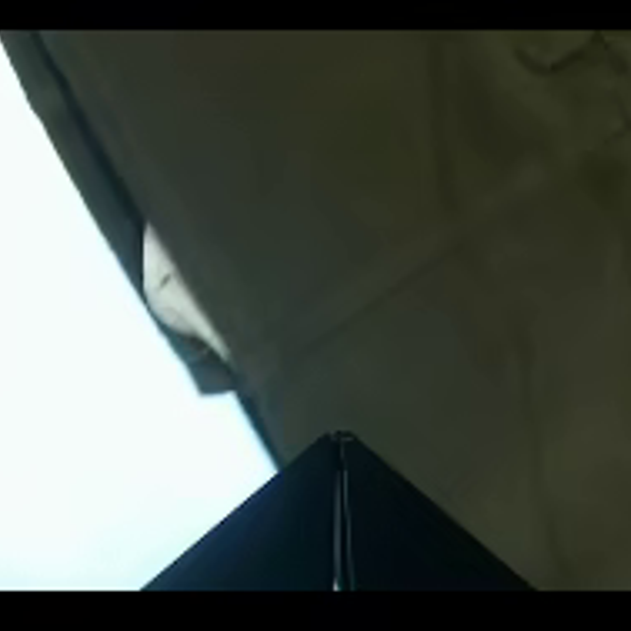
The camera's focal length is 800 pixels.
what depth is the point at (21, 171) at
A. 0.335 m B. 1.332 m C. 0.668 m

A

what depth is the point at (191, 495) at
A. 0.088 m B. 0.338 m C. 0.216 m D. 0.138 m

B

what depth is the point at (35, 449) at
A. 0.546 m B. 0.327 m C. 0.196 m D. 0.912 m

B

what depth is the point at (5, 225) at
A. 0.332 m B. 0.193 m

A

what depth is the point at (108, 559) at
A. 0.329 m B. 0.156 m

A

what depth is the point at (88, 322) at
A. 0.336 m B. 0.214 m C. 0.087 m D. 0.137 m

A

